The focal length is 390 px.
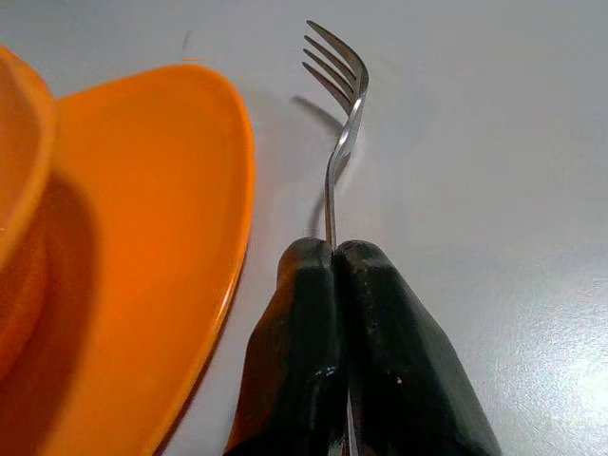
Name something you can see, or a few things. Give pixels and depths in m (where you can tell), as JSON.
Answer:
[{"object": "metal fork", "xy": [354, 116], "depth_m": 0.140}, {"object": "plate", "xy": [142, 248]}]

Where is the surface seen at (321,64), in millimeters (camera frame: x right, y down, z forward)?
(6, -69, 163)

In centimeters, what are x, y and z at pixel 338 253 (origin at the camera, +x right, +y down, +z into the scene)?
(0.8, 0.6, 9.3)

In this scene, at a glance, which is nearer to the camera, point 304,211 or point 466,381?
point 466,381

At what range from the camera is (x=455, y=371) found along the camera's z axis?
6.0cm

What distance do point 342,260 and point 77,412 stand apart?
0.094 meters

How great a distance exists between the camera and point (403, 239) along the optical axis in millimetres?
120

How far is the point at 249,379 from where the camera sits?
6.1cm

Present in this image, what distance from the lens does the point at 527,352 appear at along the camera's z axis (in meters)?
0.096

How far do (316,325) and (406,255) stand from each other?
2.42 inches

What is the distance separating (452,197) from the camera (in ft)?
0.410

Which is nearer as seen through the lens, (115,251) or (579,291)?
(579,291)

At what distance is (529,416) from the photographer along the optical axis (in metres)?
0.089

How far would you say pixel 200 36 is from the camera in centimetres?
22.1

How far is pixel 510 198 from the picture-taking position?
0.394 feet

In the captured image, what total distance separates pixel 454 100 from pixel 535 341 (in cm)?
9.2

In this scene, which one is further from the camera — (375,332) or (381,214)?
(381,214)

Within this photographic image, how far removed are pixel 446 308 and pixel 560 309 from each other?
2.8 centimetres
